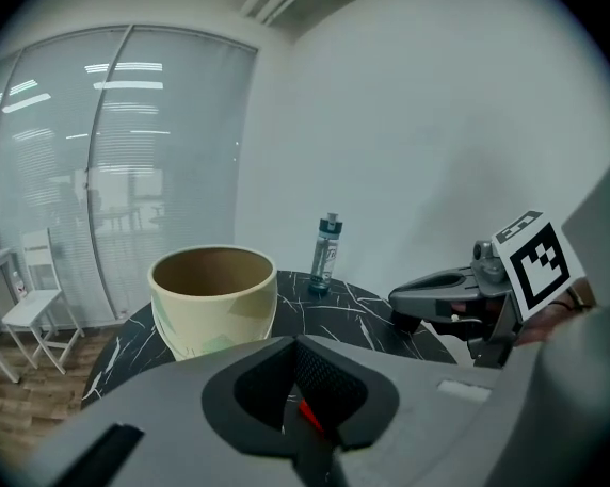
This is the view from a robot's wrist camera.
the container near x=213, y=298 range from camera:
13.3cm
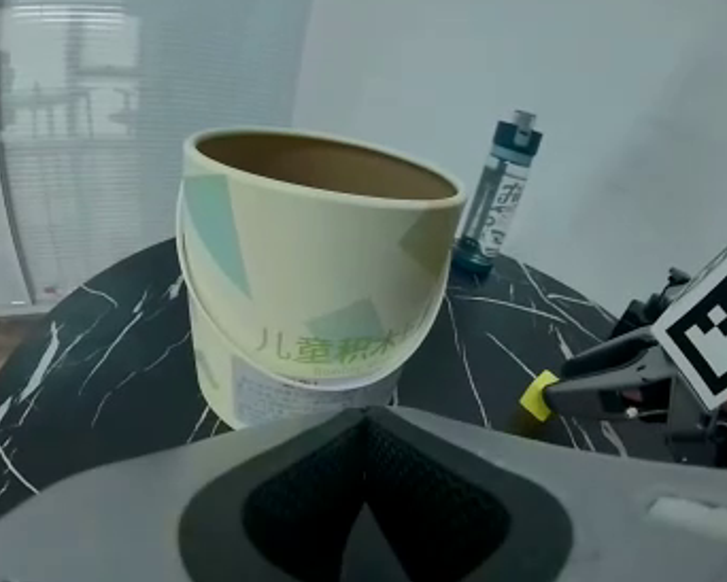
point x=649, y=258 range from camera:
48.9cm
